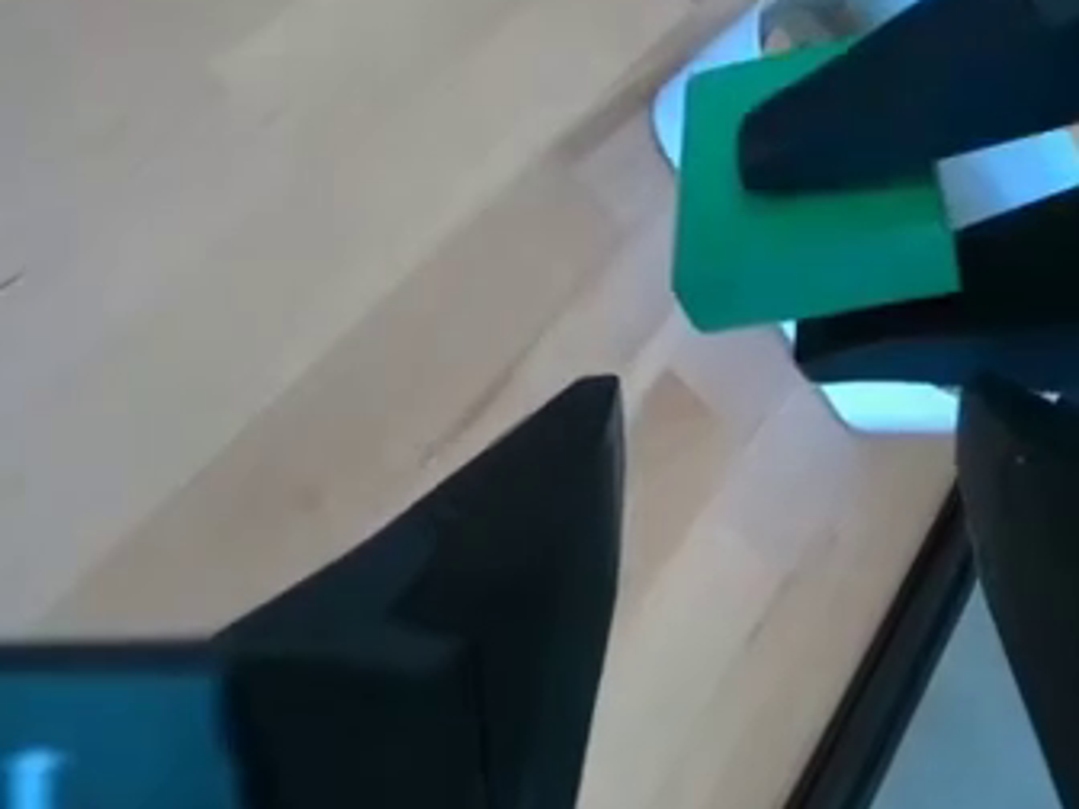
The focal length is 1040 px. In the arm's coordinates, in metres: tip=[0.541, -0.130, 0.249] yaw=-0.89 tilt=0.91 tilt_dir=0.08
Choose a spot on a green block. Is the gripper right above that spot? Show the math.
Green block: at (781, 258)
Going straight down, the gripper lands at: (211, 567)
Error right in the picture ≈ 0.001 m
Error up in the picture ≈ 0.022 m
Picture right, in the arm's axes = (cos(yaw), sin(yaw)) = (cos(-0.89), sin(-0.89)) = (0.629, -0.777)
Picture up, in the arm's axes = (-sin(yaw), cos(yaw)) = (0.777, 0.629)
Move = error right * picture right + error up * picture up = 0.001 * (0.629, -0.777) + 0.022 * (0.777, 0.629) = (0.018, 0.013) m
New position = tip + move = (0.541, -0.130) + (0.018, 0.013) = (0.559, -0.117) m
Distance to move = sqrt(0.018^2 + 0.013^2) = 0.022 m
Lined up (within 0.02 m)? 0.022 >= 0.02, so no
